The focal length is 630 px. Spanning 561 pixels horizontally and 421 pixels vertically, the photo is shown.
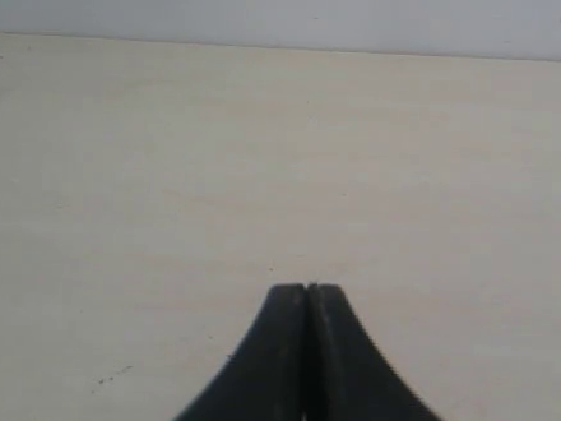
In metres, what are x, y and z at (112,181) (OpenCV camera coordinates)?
(-0.125, -0.022, 0.474)

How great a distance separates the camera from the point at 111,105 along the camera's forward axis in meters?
0.568

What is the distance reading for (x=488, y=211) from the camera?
0.440 meters

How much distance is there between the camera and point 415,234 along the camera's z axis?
0.421 m

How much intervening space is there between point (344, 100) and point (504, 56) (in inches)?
7.97

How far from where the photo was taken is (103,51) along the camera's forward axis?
26.10 inches

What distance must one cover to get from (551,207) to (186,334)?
269 mm

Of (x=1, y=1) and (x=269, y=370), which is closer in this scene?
(x=269, y=370)

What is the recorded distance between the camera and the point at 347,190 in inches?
18.16

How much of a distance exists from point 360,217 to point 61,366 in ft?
0.684

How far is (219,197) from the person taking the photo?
457mm

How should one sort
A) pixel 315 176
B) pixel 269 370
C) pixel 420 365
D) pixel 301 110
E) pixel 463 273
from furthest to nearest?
pixel 301 110
pixel 315 176
pixel 463 273
pixel 420 365
pixel 269 370

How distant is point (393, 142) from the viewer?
515 mm

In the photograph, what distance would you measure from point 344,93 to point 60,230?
286mm

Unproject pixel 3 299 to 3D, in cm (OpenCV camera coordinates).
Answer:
(-16.1, 5.1, 38.1)

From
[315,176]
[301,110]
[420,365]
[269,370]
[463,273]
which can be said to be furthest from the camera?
[301,110]

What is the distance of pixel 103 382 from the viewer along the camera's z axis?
13.14 inches

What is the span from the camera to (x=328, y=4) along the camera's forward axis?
629mm

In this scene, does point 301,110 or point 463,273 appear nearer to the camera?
point 463,273

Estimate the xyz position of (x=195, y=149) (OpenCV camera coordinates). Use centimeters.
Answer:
(-6.9, -4.9, 50.9)

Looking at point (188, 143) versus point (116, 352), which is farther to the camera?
point (188, 143)

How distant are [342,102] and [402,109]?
0.180ft

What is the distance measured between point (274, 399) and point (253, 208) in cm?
36.7
